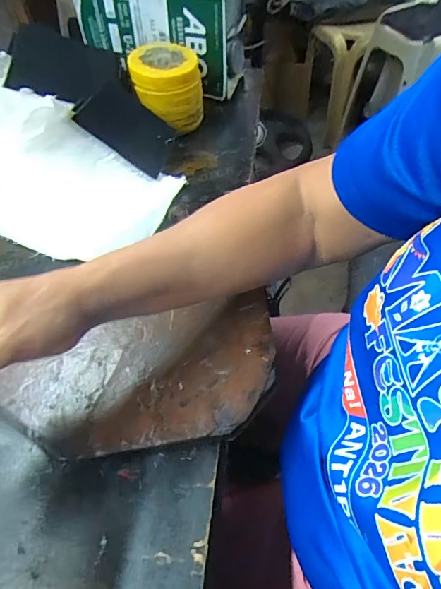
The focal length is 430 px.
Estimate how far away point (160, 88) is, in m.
0.560
